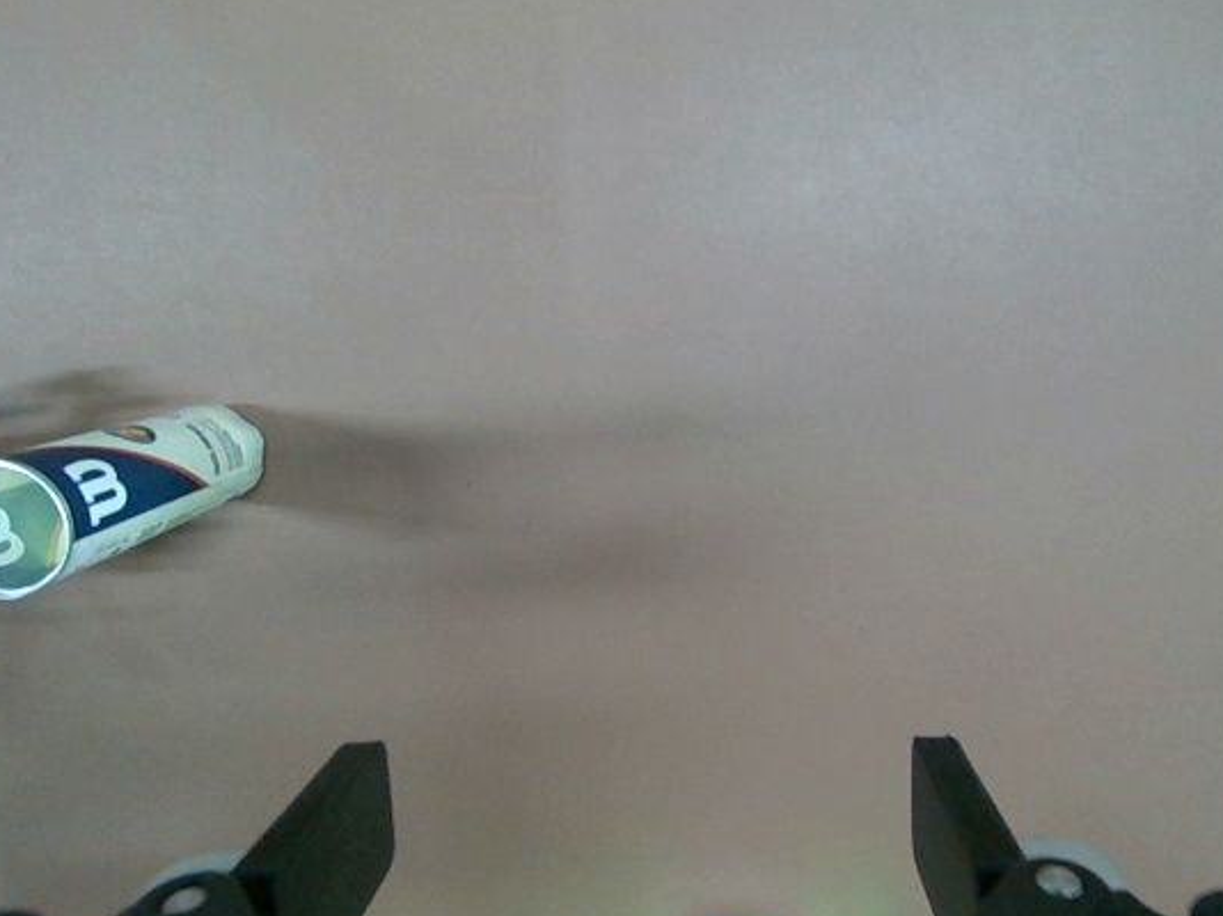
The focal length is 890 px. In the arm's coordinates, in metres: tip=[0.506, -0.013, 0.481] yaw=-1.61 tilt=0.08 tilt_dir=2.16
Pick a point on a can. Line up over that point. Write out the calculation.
Can: pixel (60, 507)
Spot straight below the gripper: (734, 404)
Error right in the image ≈ -0.345 m
Error up in the image ≈ -0.024 m
Image right, in the arm's axes = (cos(yaw), sin(yaw)) = (cos(-1.61), sin(-1.61)) = (-0.039, -0.999)
Image up, in the arm's axes = (-sin(yaw), cos(yaw)) = (0.999, -0.039)
Move = error right * image right + error up * image up = -0.345 * (-0.039, -0.999) + (-0.024) * (0.999, -0.039) = (-0.011, 0.346) m
Target = tip + move = (0.506, -0.013) + (-0.011, 0.346) = (0.495, 0.333) m
Distance to move = sqrt((-0.011)^2 + 0.346^2) = 0.346 m
Lined up to begin with (within 0.02 m)? 0.346 >= 0.02, so no
